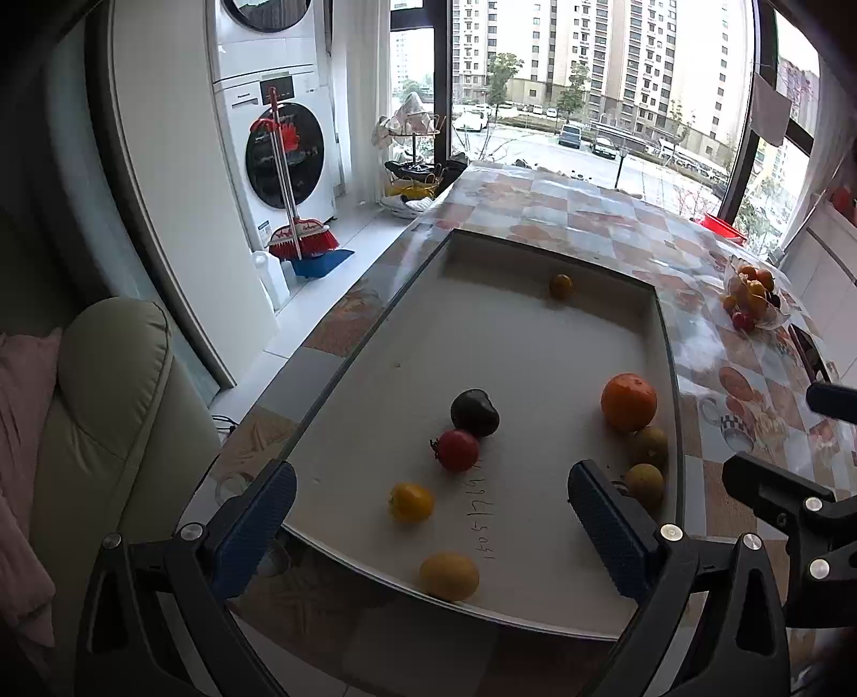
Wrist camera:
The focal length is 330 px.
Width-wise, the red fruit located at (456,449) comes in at 0.02 m.
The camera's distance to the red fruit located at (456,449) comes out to 0.16 m.
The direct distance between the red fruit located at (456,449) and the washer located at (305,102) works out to 1.53 m.
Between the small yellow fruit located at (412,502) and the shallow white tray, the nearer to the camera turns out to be the small yellow fruit.
